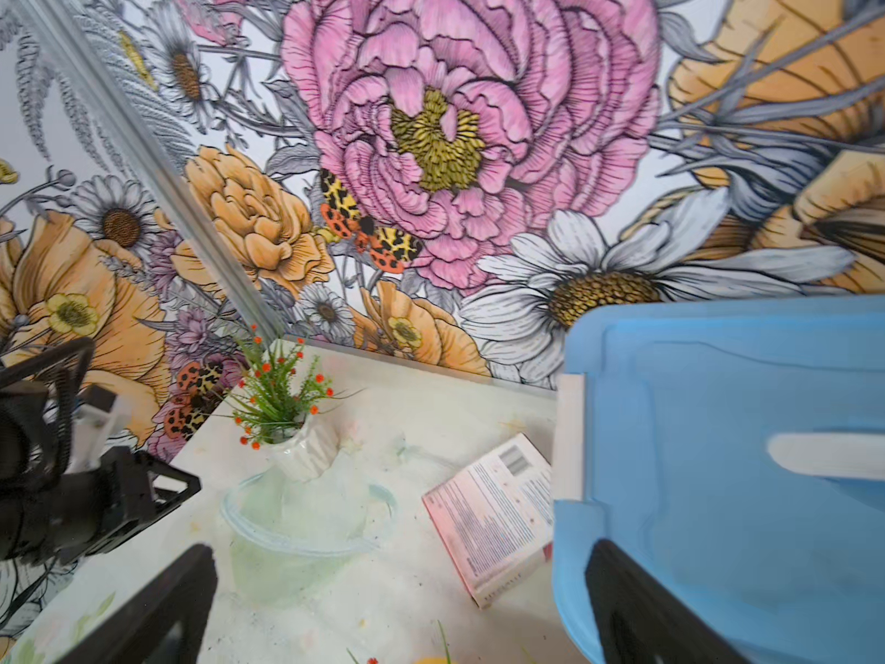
how far to the blue lid at 798,561 from the fingertips
(in mm) Answer in JSON.
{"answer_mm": 204}
How far to the side of the end effector does the potted gypsophila at 279,393 lie? (in mm) Answer in JSON. Use signs: + is right.
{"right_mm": -154}
By how much should the gripper move forward to bring its tips level with the potted gypsophila at 279,393? (in mm) Answer in JSON.
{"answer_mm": 339}
